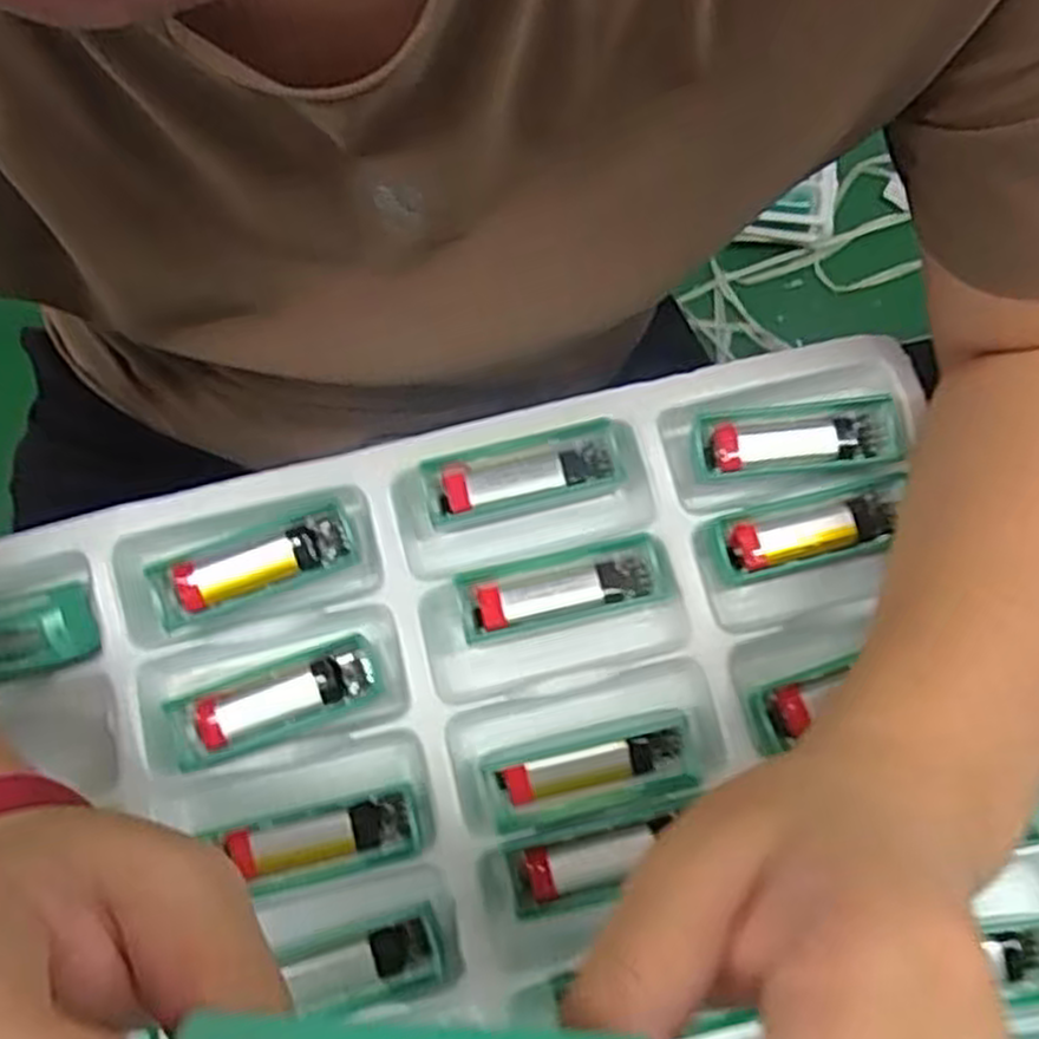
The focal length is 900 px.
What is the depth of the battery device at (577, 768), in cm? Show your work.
Opposite edges: (500, 790), (682, 745)
Actual size ≈ 7.1 cm
Size in the image = sqrt((682 - 500)^2 + (790 - 745)^2) = 187 px
Depth = focal length * actual size / size in the image = 900 * 7.1 / 187 = 34.2 cm
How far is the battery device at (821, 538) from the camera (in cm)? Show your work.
Opposite edges: (727, 551), (896, 515)
Actual size ≈ 6.9 cm
Size in the image = sqrt((896 - 727)^2 + (551 - 515)^2) = 173 px
Depth = focal length * actual size / size in the image = 900 * 6.9 / 173 = 35.9 cm
